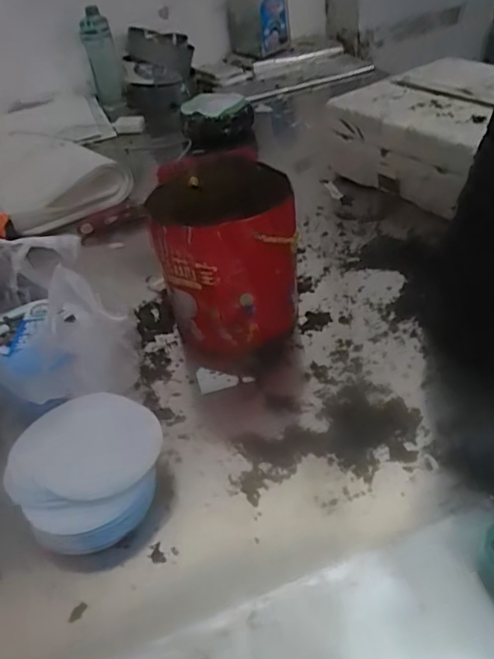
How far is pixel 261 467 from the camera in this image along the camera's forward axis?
584mm

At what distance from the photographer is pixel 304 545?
1.705 ft

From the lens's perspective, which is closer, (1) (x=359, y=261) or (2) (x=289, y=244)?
(2) (x=289, y=244)

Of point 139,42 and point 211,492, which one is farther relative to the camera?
point 139,42

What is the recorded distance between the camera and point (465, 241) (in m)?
0.62

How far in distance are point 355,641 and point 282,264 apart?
0.38 metres

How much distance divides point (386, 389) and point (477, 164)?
257mm

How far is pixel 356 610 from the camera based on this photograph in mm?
469

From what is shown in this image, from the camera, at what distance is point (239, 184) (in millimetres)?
708

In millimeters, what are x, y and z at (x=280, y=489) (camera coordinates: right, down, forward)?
(33, 156, 568)

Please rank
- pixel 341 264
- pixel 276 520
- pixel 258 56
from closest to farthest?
pixel 276 520 → pixel 341 264 → pixel 258 56

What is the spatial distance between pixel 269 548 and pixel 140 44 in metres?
1.16

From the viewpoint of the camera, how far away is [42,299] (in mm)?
698

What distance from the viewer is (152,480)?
568 mm

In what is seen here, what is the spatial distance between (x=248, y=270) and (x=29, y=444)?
29.0cm

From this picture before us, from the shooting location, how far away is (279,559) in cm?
51.2

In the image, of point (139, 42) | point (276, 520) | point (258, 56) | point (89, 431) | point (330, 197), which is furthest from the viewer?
point (258, 56)

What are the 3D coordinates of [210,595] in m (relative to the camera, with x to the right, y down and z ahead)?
(-0.031, 0.224, 0.492)

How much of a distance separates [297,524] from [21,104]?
1.29 meters

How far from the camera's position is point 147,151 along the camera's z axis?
1211 mm

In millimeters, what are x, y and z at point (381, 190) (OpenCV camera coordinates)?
(224, -232, 960)

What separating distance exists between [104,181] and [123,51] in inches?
20.00
